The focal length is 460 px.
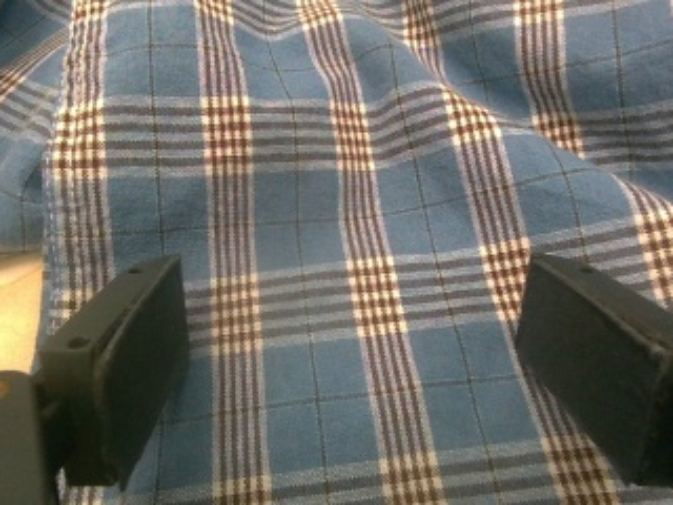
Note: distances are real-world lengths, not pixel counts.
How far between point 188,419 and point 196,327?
2.0 centimetres

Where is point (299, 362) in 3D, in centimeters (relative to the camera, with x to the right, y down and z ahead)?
(-0.9, 2.6, 10.7)

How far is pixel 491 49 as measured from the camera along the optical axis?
0.136m

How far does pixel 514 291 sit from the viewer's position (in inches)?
4.39

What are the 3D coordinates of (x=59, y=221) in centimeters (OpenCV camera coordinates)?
(-6.5, -0.7, 10.3)

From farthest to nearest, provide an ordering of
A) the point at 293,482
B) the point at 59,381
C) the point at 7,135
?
the point at 7,135 → the point at 293,482 → the point at 59,381

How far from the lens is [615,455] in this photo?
6.9 cm

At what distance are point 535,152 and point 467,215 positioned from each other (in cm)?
2.4

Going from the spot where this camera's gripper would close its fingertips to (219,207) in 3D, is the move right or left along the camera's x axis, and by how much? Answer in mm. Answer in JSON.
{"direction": "left", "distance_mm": 32}

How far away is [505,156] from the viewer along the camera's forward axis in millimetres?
123

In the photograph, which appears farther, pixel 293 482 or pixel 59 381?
pixel 293 482

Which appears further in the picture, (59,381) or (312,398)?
(312,398)

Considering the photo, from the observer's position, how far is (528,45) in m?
0.133

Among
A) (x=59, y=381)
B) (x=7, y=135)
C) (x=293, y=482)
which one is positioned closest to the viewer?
(x=59, y=381)

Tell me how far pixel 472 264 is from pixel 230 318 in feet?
0.205

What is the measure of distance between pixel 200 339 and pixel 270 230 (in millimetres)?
34

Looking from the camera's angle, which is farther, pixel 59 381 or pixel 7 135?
pixel 7 135

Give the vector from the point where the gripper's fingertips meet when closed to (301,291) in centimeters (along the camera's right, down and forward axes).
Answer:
(-1.1, 0.2, 0.1)

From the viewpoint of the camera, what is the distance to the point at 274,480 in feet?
0.311

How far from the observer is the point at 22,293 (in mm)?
109

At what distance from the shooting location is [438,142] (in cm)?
12.7

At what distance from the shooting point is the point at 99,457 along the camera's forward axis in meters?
0.058

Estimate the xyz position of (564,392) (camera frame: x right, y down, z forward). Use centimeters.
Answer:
(3.9, 2.4, 8.0)

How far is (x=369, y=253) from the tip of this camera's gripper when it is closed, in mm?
11

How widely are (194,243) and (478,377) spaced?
75 millimetres

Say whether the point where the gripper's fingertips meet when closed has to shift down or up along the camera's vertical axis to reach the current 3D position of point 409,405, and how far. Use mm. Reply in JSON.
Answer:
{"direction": "down", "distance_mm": 27}
